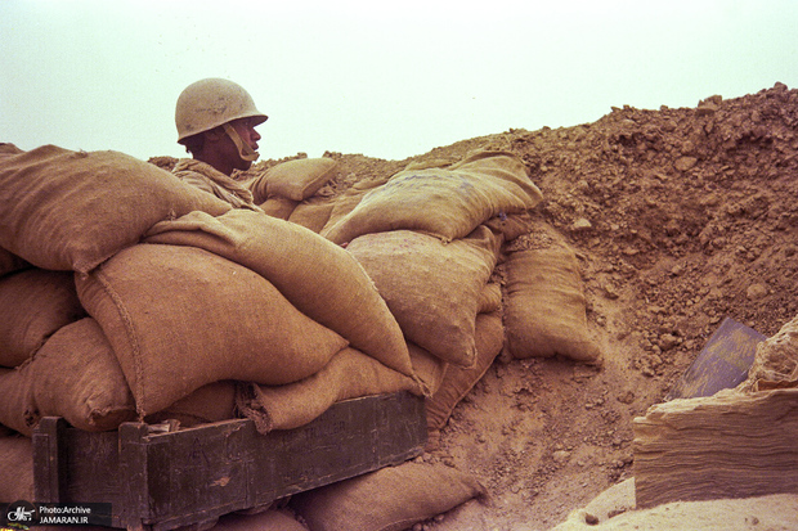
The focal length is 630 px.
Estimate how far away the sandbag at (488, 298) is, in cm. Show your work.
Edge pixels: (489, 283), (489, 313)
True size ~ 16.2 cm
Apparent size = 313 - 283 = 30 px
Depth = focal length * true size / apparent size = 630 * 16.2 / 30 = 340.2 cm
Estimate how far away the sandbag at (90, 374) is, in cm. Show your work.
Edge pixels: (68, 324), (112, 429)
True size ~ 32.4 cm
Apparent size = sqrt((112 - 68)**2 + (429 - 324)**2) = 114 px
Depth = focal length * true size / apparent size = 630 * 32.4 / 114 = 179.1 cm
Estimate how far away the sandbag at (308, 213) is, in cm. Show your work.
Edge pixels: (296, 206), (328, 219)
True size ~ 27.8 cm
Apparent size = sqrt((328 - 296)**2 + (219 - 206)**2) = 35 px
Depth = focal length * true size / apparent size = 630 * 27.8 / 35 = 500.4 cm
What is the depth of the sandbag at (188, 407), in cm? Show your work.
Edge pixels: (146, 418), (236, 402)
True size ~ 28.9 cm
Apparent size = sqrt((236 - 146)**2 + (418 - 402)**2) = 91 px
Depth = focal length * true size / apparent size = 630 * 28.9 / 91 = 200.1 cm
